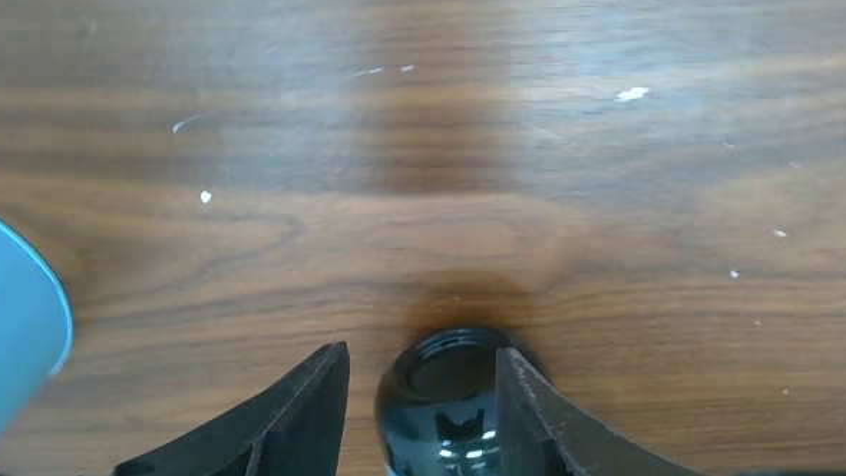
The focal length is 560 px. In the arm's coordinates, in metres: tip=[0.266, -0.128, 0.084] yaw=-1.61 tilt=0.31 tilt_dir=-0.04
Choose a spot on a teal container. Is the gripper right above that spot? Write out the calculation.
Teal container: at (26, 306)
Where the gripper would land: (426, 233)
Gap right in the picture ≈ -0.147 m
Gap up in the picture ≈ -0.022 m
Picture right, in the arm's axes = (cos(yaw), sin(yaw)) = (cos(-1.61), sin(-1.61)) = (-0.039, -0.999)
Picture up, in the arm's axes = (-sin(yaw), cos(yaw)) = (0.999, -0.039)
Move = gap right · picture right + gap up · picture up = -0.147 · (-0.039, -0.999) + (-0.022) · (0.999, -0.039) = (-0.016, 0.148) m
Goal = tip + move = (0.266, -0.128) + (-0.016, 0.148) = (0.250, 0.020) m
Distance to move = √((-0.016)² + 0.148²) = 0.149 m
Lined up (within 0.02 m)? 0.149 ≥ 0.02, so no
